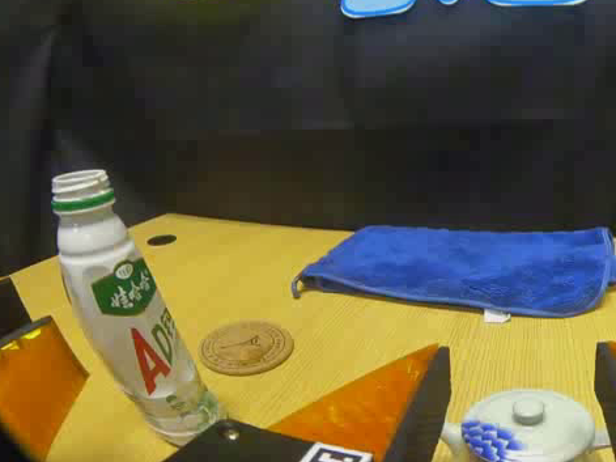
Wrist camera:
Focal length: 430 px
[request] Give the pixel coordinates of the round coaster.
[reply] x=246, y=346
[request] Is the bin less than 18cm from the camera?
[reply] I can't find the bin in this picture.
